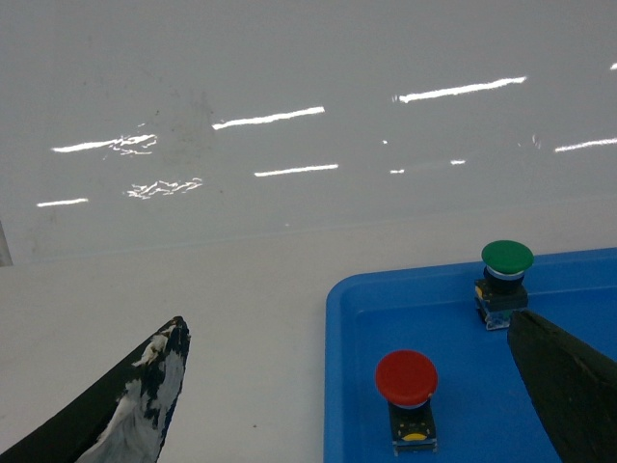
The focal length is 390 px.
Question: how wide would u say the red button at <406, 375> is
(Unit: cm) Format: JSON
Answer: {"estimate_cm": 3.7}

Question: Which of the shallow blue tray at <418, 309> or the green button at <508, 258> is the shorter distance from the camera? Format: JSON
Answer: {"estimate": "green button"}

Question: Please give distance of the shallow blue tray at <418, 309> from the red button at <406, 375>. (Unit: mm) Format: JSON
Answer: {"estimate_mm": 146}

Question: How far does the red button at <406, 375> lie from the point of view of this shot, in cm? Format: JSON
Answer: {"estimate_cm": 23.8}

